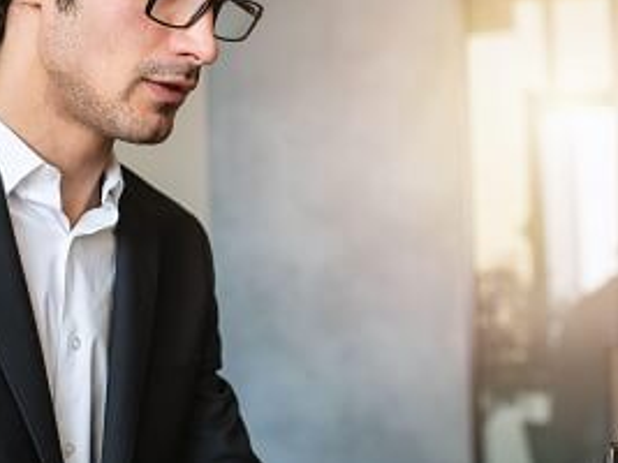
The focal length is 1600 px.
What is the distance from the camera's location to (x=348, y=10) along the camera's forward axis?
4228mm

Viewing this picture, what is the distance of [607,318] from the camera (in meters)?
3.88

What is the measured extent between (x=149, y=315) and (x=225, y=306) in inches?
109

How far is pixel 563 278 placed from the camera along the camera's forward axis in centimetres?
398

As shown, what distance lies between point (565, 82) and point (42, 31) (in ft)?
8.62

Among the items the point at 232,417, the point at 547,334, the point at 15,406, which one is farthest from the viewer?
the point at 547,334

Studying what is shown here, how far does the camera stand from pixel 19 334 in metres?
1.34

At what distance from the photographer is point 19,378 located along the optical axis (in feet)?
4.34

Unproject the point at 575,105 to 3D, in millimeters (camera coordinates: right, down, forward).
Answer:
(647, -306, 3948)

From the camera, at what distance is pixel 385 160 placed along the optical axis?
164 inches

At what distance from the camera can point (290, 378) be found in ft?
13.9

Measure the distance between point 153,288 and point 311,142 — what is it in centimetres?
272

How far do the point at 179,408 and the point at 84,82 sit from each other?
343mm

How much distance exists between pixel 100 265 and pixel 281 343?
2709 mm

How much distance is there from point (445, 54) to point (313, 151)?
0.43 meters

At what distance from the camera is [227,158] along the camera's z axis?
14.2 feet

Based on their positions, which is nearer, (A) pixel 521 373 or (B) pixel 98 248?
(B) pixel 98 248

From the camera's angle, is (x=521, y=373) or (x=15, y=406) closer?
(x=15, y=406)

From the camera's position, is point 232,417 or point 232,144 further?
point 232,144

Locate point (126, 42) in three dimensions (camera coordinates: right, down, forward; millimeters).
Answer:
(-168, -173, 1461)

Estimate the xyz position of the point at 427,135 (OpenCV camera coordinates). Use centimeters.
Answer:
(30, -25, 414)

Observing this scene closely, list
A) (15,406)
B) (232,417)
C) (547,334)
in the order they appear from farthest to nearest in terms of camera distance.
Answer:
1. (547,334)
2. (232,417)
3. (15,406)

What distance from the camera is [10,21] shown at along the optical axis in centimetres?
154
